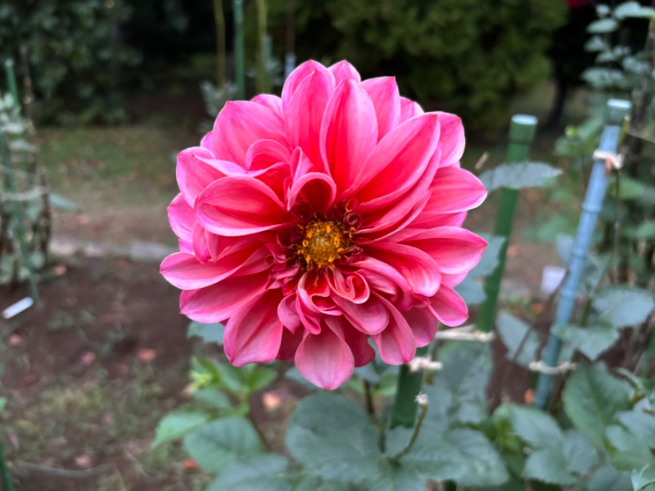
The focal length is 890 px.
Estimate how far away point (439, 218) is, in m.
0.376
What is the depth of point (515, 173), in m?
0.464
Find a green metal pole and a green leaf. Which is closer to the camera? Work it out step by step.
Green metal pole: pixel (505, 214), depth ≈ 59.1 cm
Green leaf: pixel (453, 457), depth ≈ 43.4 cm
Compare the depths: 43.4 < 59.1
Closer to the camera: green leaf
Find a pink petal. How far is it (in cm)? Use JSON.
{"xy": [348, 132], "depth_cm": 37.5}
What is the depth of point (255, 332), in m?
0.375
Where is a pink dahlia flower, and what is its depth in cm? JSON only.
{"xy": [326, 223], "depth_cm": 38.9}
